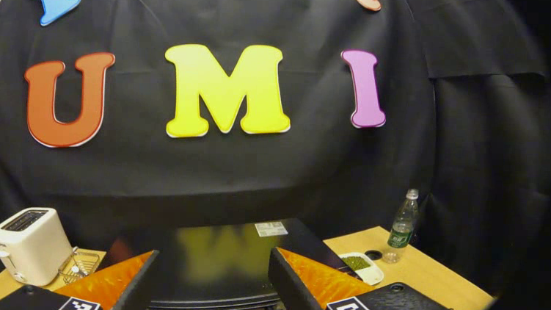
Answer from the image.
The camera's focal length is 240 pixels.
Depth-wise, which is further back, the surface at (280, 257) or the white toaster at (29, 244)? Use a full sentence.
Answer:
Between the surface at (280, 257) and the white toaster at (29, 244), the greater distance from the camera belongs to the white toaster at (29, 244).
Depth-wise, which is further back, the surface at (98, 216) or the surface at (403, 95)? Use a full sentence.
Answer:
Between the surface at (98, 216) and the surface at (403, 95), the greater distance from the camera belongs to the surface at (403, 95).
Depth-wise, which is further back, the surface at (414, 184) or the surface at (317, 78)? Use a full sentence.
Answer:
Between the surface at (414, 184) and the surface at (317, 78), the greater distance from the camera belongs to the surface at (414, 184).
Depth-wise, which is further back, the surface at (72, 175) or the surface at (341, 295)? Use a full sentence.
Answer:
Between the surface at (72, 175) and the surface at (341, 295), the greater distance from the camera belongs to the surface at (72, 175).
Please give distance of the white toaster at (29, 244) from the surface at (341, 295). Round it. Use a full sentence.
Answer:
A string stretched from the white toaster at (29, 244) to the surface at (341, 295) would measure 0.52 m.
